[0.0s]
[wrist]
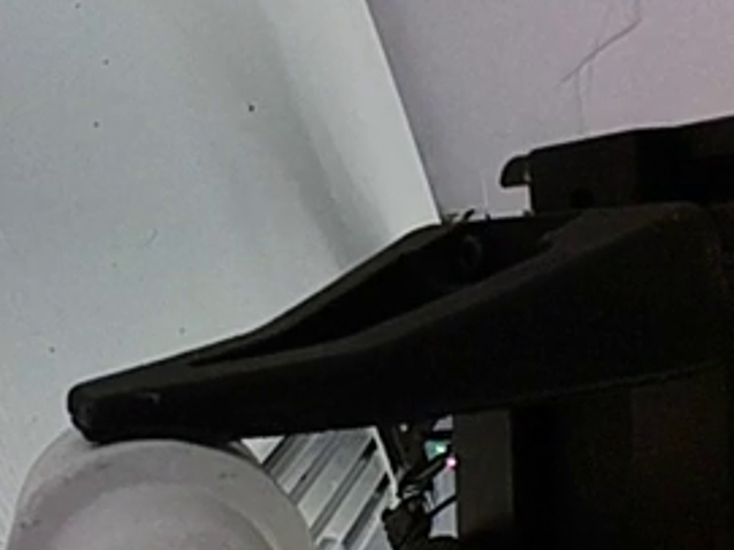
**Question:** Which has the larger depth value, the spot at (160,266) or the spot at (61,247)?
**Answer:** The spot at (160,266)

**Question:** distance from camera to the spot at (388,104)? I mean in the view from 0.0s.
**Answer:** 762 millimetres

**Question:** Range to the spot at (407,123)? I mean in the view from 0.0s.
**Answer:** 791 millimetres

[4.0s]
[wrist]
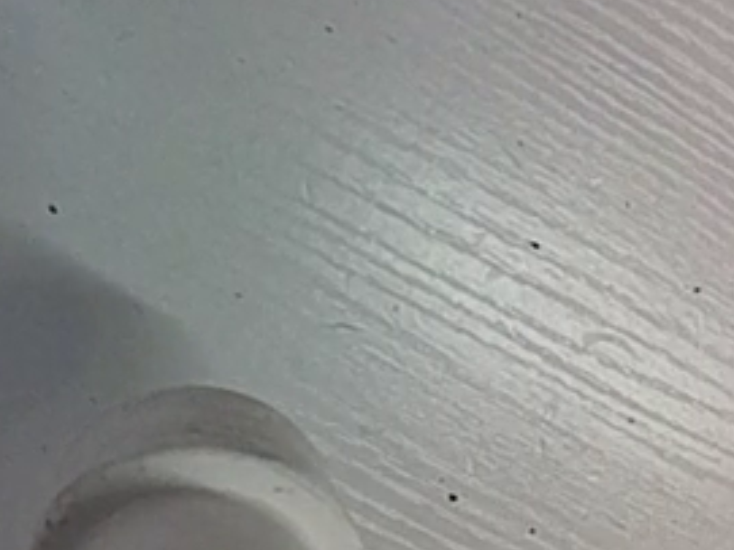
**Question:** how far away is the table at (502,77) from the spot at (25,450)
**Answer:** 117 millimetres

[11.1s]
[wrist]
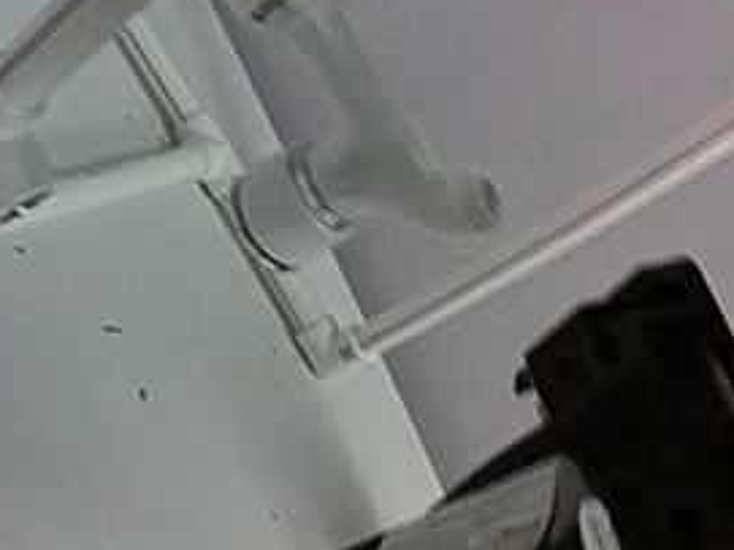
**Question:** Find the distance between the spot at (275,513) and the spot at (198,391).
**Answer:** 100 millimetres

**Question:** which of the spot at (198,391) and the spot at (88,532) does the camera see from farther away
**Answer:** The spot at (198,391)

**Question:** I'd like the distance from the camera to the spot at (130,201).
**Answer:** 650 millimetres

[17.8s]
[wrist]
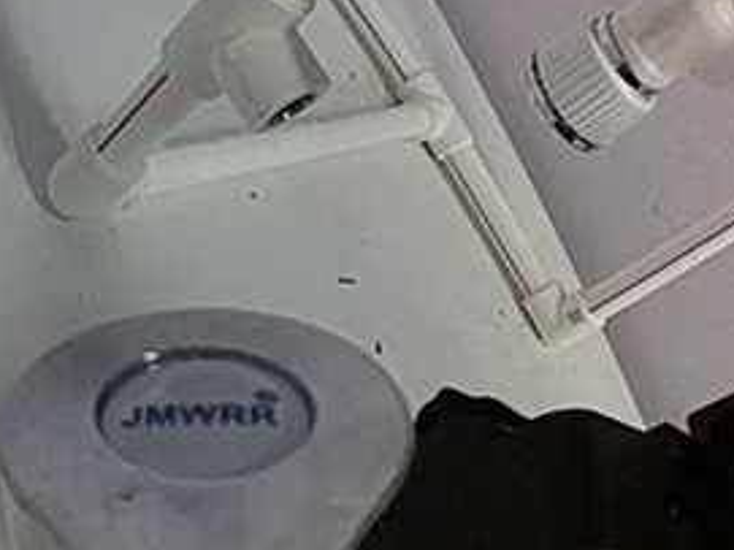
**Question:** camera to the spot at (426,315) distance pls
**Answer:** 617 millimetres

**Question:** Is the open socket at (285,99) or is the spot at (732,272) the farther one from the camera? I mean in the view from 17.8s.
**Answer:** The spot at (732,272)

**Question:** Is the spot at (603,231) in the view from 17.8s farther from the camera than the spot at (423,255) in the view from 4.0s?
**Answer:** Yes

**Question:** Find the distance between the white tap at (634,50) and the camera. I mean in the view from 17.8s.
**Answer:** 269 millimetres

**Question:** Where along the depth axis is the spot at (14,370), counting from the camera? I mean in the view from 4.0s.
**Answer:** 165 millimetres

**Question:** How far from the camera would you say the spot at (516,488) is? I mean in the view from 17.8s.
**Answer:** 203 millimetres

